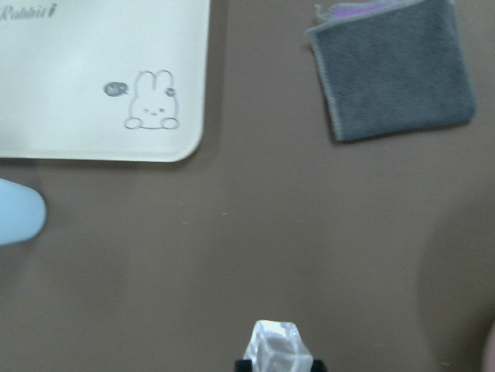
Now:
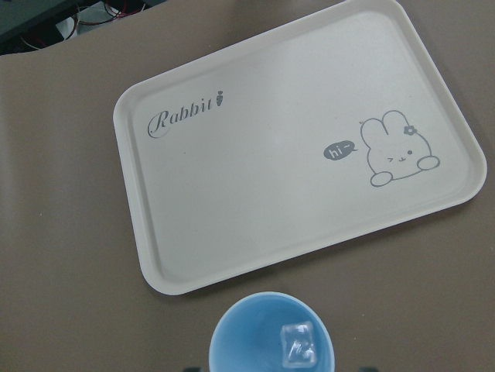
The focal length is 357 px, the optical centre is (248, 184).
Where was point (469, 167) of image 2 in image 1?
[193, 137]
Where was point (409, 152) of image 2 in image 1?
[161, 109]
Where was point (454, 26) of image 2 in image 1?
[248, 12]
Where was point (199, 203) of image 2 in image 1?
[7, 94]
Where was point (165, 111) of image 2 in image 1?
[10, 6]
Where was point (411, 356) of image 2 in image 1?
[93, 253]
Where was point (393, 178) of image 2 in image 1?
[141, 126]
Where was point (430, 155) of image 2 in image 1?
[174, 118]
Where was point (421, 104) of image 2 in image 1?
[189, 73]
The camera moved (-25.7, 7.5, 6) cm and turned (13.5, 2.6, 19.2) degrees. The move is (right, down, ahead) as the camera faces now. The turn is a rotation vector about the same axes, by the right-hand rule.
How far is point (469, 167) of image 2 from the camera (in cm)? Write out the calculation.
Same point in image 1: (193, 137)
Lens distortion: small
Corrected for the turn = (193, 137) rotated by (-13.5, -2.6, -19.2) degrees = (178, 244)
Shift in x = 178 − 469 = -291 px
Pixels from centre = 178 − 248 = -70 px
Depth = (focal length × move right − pixels from centre × move ahead) / shift = (357 × (-25.7) − (-70) × 6) / (-291) = (-9174.9 − (-420)) / (-291) = -8754.9 / (-291) = 30.1 cm
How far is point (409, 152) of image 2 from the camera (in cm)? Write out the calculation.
Same point in image 1: (161, 109)
Lens distortion: small
Corrected for the turn = (161, 109) rotated by (-13.5, -2.6, -19.2) degrees = (139, 228)
Shift in x = 139 − 409 = -270 px
Pixels from centre = 139 − 248 = -109 px
Depth = (focal length × move right − pixels from centre × move ahead) / shift = (357 × (-25.7) − (-109) × 6) / (-270) = (-9174.9 − (-654)) / (-270) = -8520.9 / (-270) = 31.6 cm
